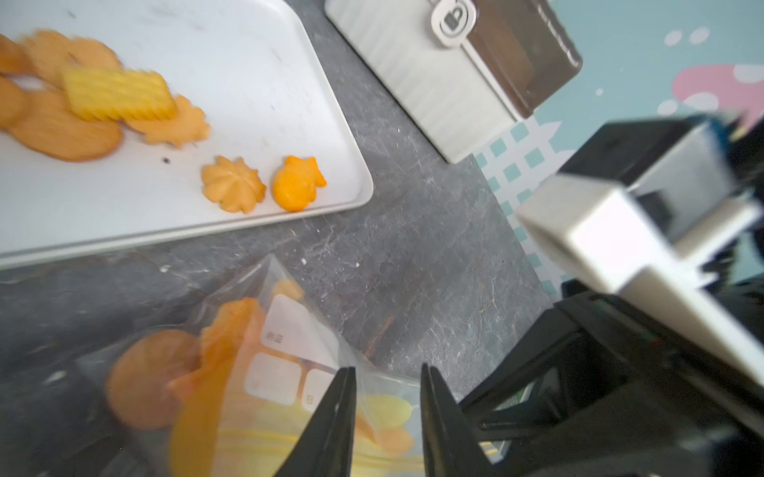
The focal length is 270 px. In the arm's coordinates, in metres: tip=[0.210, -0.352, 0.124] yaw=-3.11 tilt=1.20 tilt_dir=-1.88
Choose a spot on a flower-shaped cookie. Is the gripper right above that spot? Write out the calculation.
Flower-shaped cookie: at (234, 186)
Spot straight below the gripper: (271, 402)
Error right in the picture ≈ -0.061 m
Error up in the picture ≈ 0.121 m
Picture right, in the arm's axes = (cos(yaw), sin(yaw)) = (cos(-3.11), sin(-3.11)) = (-1.000, -0.032)
Picture up, in the arm's axes = (-sin(yaw), cos(yaw)) = (0.032, -1.000)
Move = error right · picture right + error up · picture up = -0.061 · (-1.000, -0.032) + 0.121 · (0.032, -1.000) = (0.065, -0.119) m
Target = tip + move = (0.210, -0.352) + (0.065, -0.119) = (0.275, -0.471) m
Distance to move = √(0.065² + (-0.119)²) = 0.136 m
Lined up (within 0.02 m)? 0.136 ≥ 0.02, so no
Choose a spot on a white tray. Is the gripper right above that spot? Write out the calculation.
White tray: at (232, 53)
Spot straight below the gripper: (271, 402)
Error right in the picture ≈ -0.103 m
Error up in the picture ≈ 0.259 m
Picture right, in the arm's axes = (cos(yaw), sin(yaw)) = (cos(-3.11), sin(-3.11)) = (-1.000, -0.032)
Picture up, in the arm's axes = (-sin(yaw), cos(yaw)) = (0.032, -1.000)
Move = error right · picture right + error up · picture up = -0.103 · (-1.000, -0.032) + 0.259 · (0.032, -1.000) = (0.111, -0.256) m
Target = tip + move = (0.210, -0.352) + (0.111, -0.256) = (0.321, -0.608) m
Distance to move = √(0.111² + (-0.256)²) = 0.279 m
Lined up (within 0.02 m)? 0.279 ≥ 0.02, so no
